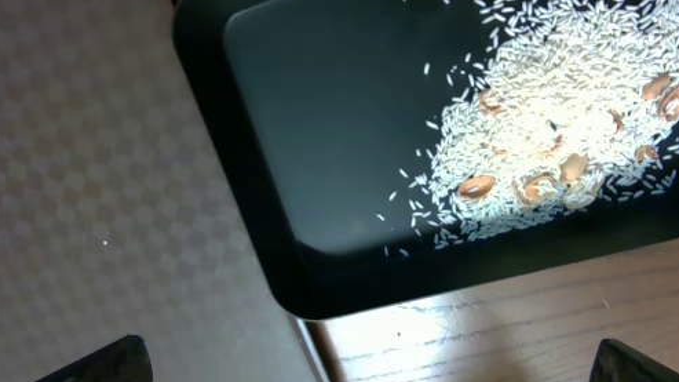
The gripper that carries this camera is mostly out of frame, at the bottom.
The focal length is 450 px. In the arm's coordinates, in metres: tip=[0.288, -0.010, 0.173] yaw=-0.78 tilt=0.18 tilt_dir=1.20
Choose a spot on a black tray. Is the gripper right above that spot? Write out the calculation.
Black tray: pixel (311, 29)
Going straight down, the gripper lands at: (388, 192)
Offset right in the image ≈ -0.044 m
Offset up in the image ≈ 0.093 m
Image right, in the arm's axes = (cos(yaw), sin(yaw)) = (cos(-0.78), sin(-0.78)) = (0.711, -0.703)
Image up, in the arm's axes = (-sin(yaw), cos(yaw)) = (0.703, 0.711)
Move = offset right × image right + offset up × image up = -0.044 × (0.711, -0.703) + 0.093 × (0.703, 0.711) = (0.034, 0.097) m
Target = tip + move = (0.288, -0.010) + (0.034, 0.097) = (0.322, 0.087) m
Distance to move = √(0.034² + 0.097²) = 0.103 m
Lined up (within 0.02 m)? 0.103 ≥ 0.02, so no
